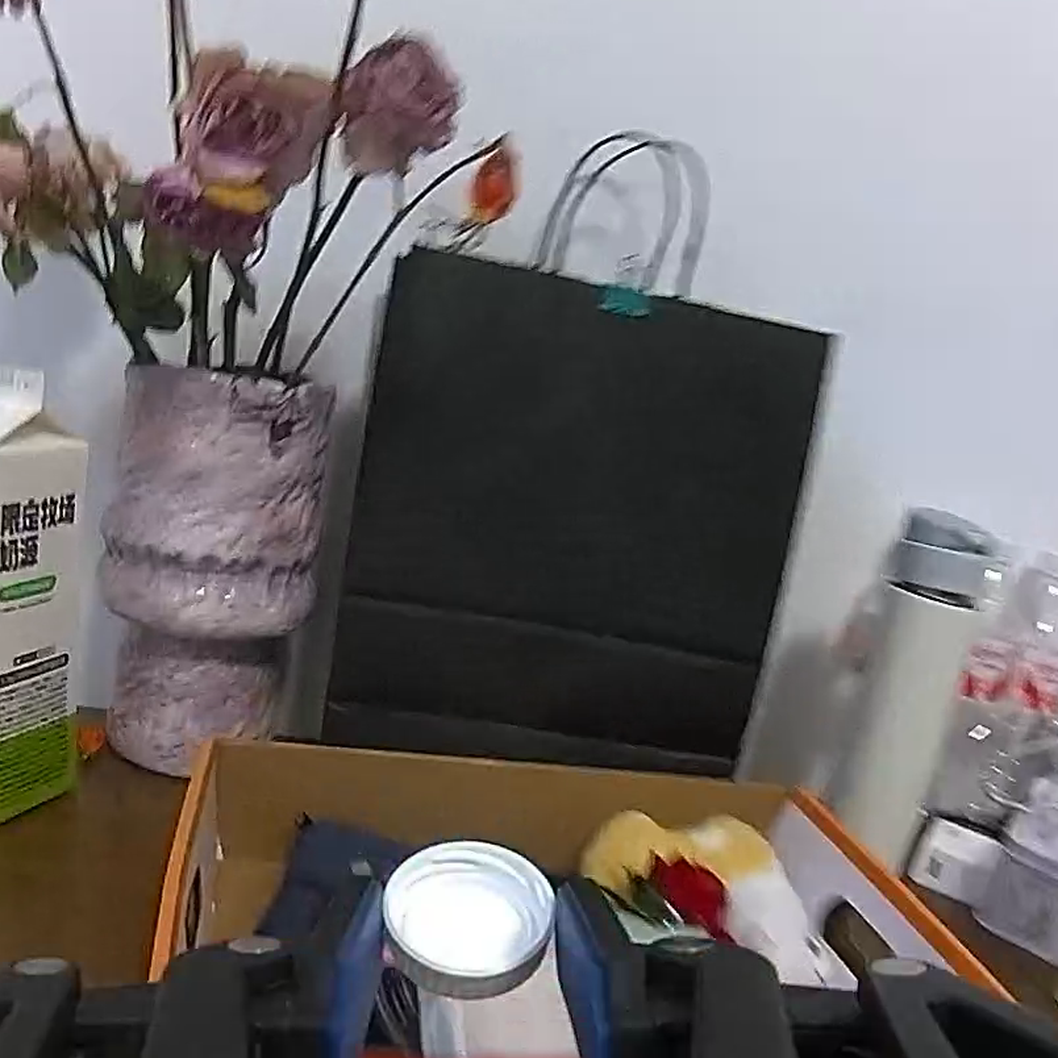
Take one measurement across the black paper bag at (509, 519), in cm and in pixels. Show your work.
True size ~ 25.5 cm
Edges: (351, 491), (788, 569)
Apparent size = sqrt((788 - 351)**2 + (569 - 491)**2) = 444 px
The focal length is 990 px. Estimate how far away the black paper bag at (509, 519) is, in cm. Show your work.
Depth = focal length * true size / apparent size = 990 * 25.5 / 444 = 56.9 cm
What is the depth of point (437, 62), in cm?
41.3
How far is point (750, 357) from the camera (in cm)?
52.6
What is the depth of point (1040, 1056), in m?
0.077
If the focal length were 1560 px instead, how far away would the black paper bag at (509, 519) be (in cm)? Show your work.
Depth = focal length * true size / apparent size = 1560 * 25.5 / 444 = 89.6 cm
